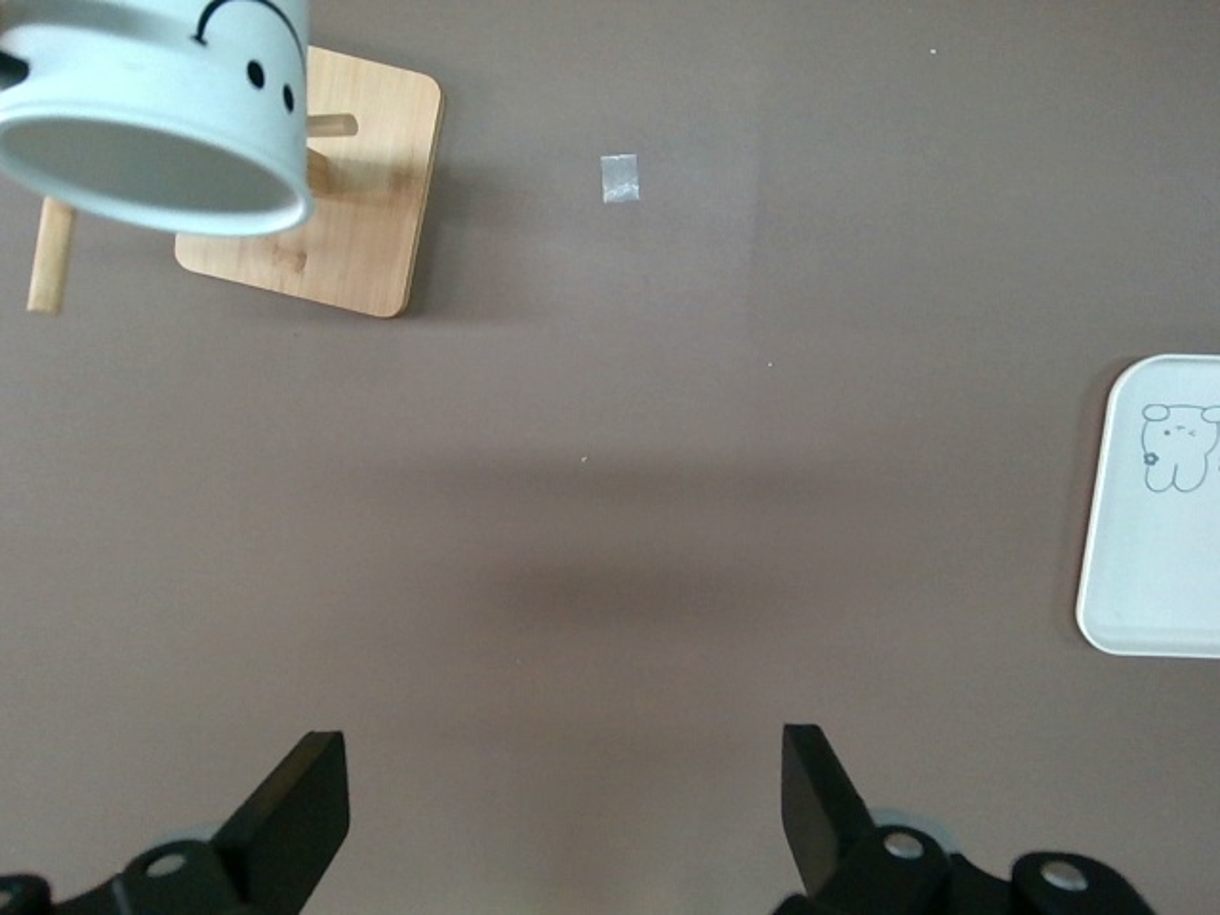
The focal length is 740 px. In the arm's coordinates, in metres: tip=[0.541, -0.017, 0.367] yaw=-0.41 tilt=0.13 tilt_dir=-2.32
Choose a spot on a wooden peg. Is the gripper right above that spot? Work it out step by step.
Wooden peg: pixel (52, 248)
Where the gripper would land: (624, 443)
Offset right in the picture ≈ -0.207 m
Offset up in the picture ≈ 0.122 m
Picture right, in the arm's axes = (cos(yaw), sin(yaw)) = (cos(-0.41), sin(-0.41)) = (0.917, -0.399)
Picture up, in the arm's axes = (-sin(yaw), cos(yaw)) = (0.399, 0.917)
Move = offset right × picture right + offset up × picture up = -0.207 × (0.917, -0.399) + 0.122 × (0.399, 0.917) = (-0.141, 0.194) m
New position = tip + move = (0.541, -0.017) + (-0.141, 0.194) = (0.400, 0.177) m
Length of the move = √((-0.141)² + 0.194²) = 0.240 m
Lined up (within 0.02 m)? 0.240 ≥ 0.02, so no
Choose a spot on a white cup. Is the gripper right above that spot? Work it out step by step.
White cup: pixel (155, 115)
Where the gripper would land: (624, 443)
Offset right in the picture ≈ -0.126 m
Offset up in the picture ≈ 0.154 m
Picture right, in the arm's axes = (cos(yaw), sin(yaw)) = (cos(-0.41), sin(-0.41)) = (0.917, -0.399)
Picture up, in the arm's axes = (-sin(yaw), cos(yaw)) = (0.399, 0.917)
Move = offset right × picture right + offset up × picture up = -0.126 × (0.917, -0.399) + 0.154 × (0.399, 0.917) = (-0.054, 0.191) m
New position = tip + move = (0.541, -0.017) + (-0.054, 0.191) = (0.487, 0.174) m
Length of the move = √((-0.054)² + 0.191²) = 0.198 m
Lined up (within 0.02 m)? 0.198 ≥ 0.02, so no
